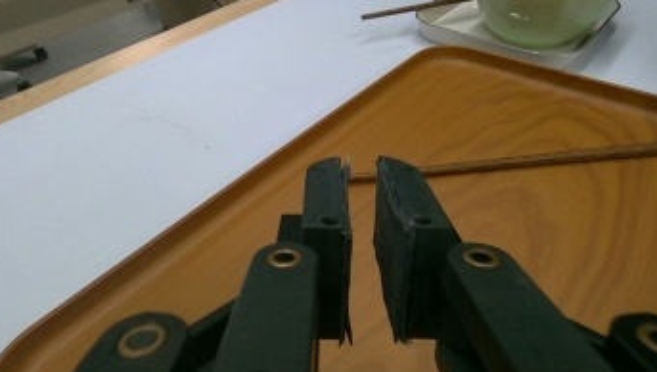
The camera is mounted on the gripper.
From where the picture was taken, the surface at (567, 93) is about 30.5 centimeters away.
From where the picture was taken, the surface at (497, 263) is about 6.9 centimeters away.
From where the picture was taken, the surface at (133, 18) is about 208.0 centimeters away.
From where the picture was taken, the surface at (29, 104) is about 38.8 centimeters away.
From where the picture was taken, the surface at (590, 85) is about 29.8 centimeters away.
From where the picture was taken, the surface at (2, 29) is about 108.1 centimeters away.
